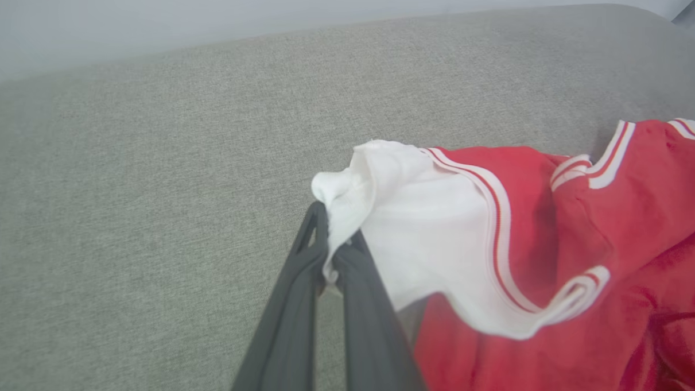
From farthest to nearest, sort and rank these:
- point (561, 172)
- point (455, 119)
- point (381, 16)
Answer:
point (381, 16)
point (455, 119)
point (561, 172)

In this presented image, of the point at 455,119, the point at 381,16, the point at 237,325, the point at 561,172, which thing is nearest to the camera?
the point at 237,325

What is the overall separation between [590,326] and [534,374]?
4.9 centimetres

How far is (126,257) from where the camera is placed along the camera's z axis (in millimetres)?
169

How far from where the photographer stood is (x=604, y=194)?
0.189 meters

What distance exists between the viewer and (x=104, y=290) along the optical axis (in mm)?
160

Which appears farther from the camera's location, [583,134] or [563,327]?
[583,134]

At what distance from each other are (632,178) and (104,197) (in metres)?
0.381

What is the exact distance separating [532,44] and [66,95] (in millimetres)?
486

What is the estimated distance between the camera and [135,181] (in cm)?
19.4

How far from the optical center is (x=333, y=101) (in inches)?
9.51

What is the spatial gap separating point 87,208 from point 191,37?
1.136 ft

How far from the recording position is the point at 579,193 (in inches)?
7.26

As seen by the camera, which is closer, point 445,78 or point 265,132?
point 265,132

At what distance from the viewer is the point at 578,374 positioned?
151 millimetres

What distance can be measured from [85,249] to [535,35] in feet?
1.562

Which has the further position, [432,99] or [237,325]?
[432,99]

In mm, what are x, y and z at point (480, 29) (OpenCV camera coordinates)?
(158, -197, 323)

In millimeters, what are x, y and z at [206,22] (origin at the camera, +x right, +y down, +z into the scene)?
(-210, -259, 400)

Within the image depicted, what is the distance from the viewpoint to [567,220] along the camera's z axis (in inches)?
7.08

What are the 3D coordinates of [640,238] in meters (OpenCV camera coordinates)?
(0.190, 0.028, 0.176)

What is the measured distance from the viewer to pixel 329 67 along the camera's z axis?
26.7 cm

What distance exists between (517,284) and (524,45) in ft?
0.930
